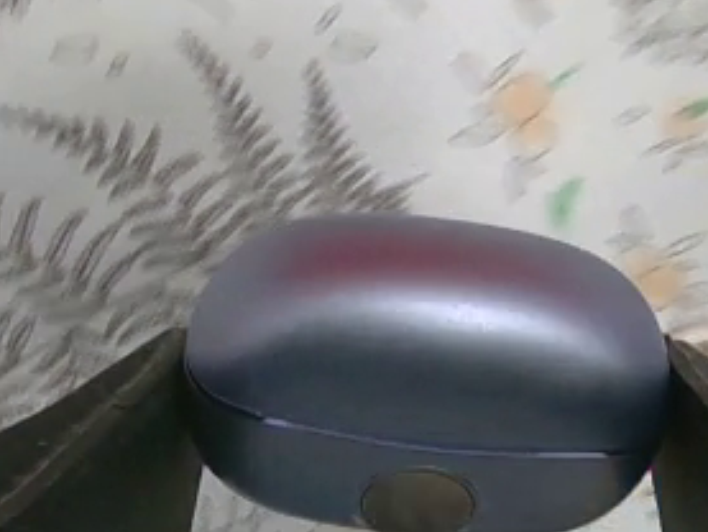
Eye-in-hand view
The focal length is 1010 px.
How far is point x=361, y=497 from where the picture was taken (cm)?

12.4 centimeters

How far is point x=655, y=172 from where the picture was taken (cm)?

24.1 centimeters

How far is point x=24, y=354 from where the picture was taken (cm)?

23.5 centimeters

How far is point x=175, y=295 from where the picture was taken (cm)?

23.6 centimeters

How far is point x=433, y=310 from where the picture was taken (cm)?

11.7 centimeters

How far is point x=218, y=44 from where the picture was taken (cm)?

22.2 centimeters

